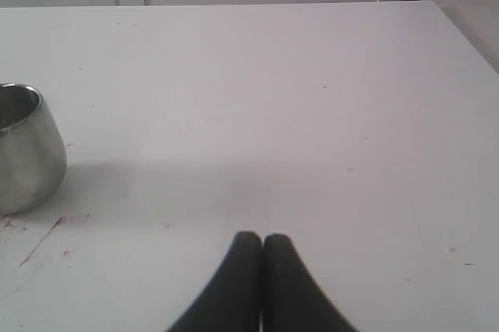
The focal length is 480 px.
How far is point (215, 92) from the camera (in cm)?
52.6
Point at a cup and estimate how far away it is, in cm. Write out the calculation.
Position in the image: (6, 149)
Edge pixels: (7, 84), (7, 214)
Span in the image = 214 - 84 = 130 px
Real span ~ 9.8 cm
Distance from the camera = focal length * real span / span in the image = 480 * 9.8 / 130 = 36.2 cm
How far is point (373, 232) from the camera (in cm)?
35.2
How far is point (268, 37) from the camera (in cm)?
64.1
